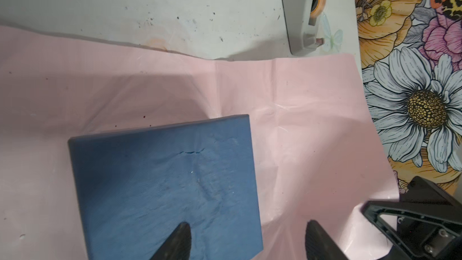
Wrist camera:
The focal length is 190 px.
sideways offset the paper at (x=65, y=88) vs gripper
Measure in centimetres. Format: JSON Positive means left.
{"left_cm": 15.1}
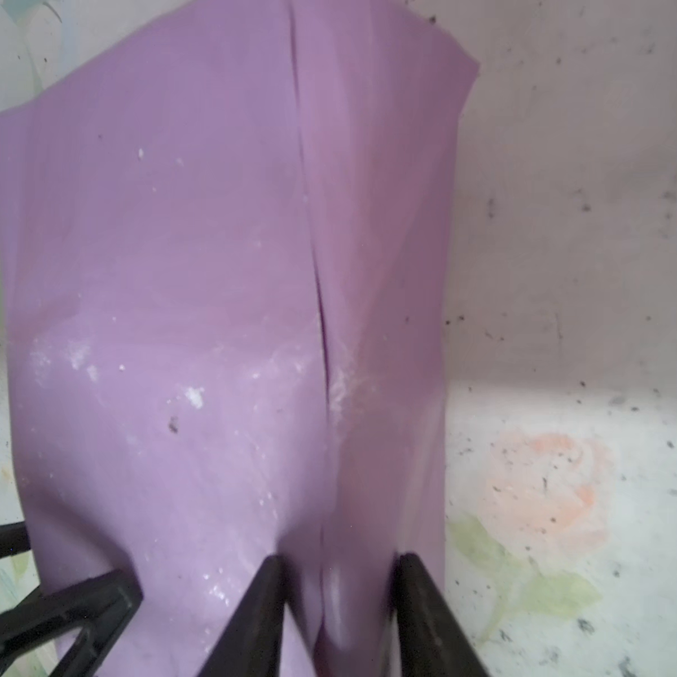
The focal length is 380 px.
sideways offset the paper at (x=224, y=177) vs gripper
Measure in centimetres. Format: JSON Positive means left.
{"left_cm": 2.4}
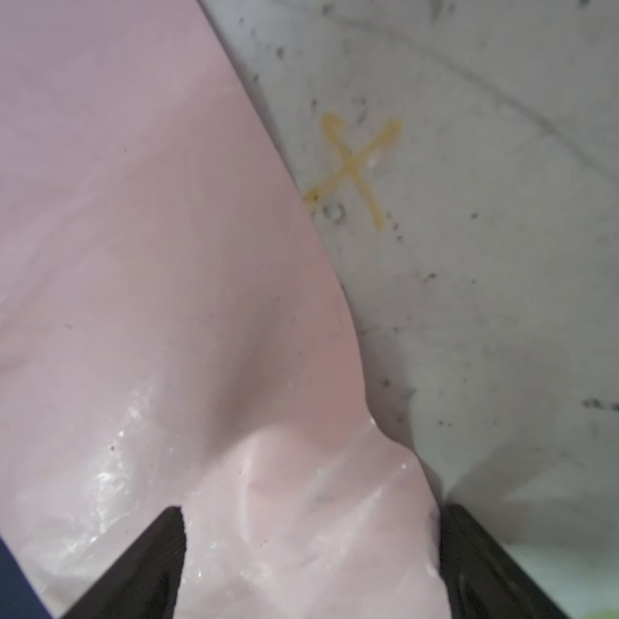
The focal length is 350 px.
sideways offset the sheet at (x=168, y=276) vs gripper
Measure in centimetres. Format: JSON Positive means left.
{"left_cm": 4.0}
